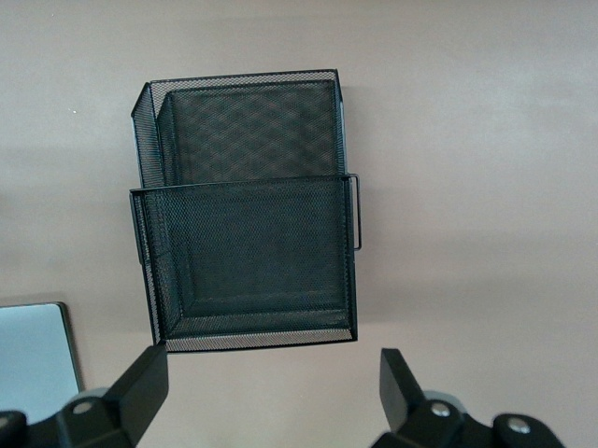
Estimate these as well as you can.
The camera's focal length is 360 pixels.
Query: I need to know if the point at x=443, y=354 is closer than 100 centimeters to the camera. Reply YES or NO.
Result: YES
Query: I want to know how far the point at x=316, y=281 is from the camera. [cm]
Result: 57.5 centimeters
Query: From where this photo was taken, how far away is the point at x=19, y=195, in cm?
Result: 55.2 centimeters
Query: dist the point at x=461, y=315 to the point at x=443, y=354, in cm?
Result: 7.4 centimeters
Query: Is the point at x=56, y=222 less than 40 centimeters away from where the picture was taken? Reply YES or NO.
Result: NO
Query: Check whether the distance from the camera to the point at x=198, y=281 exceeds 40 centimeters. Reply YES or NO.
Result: YES
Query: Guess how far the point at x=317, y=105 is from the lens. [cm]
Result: 53.0 centimeters
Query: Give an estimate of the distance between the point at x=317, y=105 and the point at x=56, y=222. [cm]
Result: 44.2 centimeters
